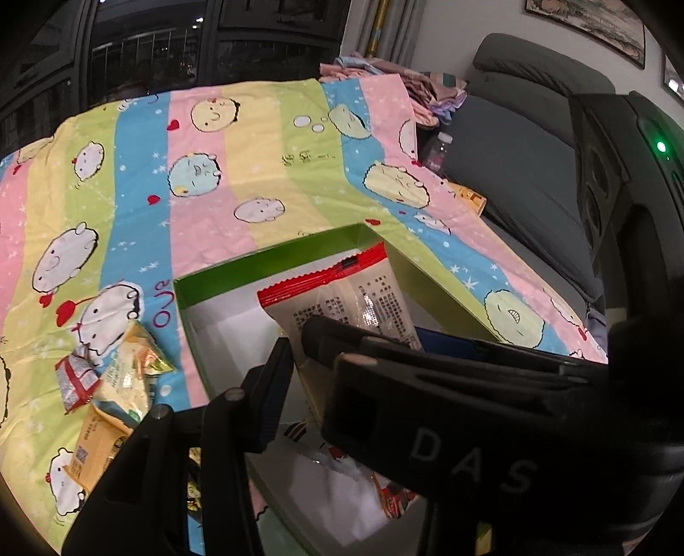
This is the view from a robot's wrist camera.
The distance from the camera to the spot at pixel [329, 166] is 524 mm.
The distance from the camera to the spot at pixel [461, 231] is 504 mm.
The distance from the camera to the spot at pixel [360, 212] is 446 mm.
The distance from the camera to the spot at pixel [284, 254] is 242 mm.
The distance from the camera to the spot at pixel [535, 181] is 506 mm.
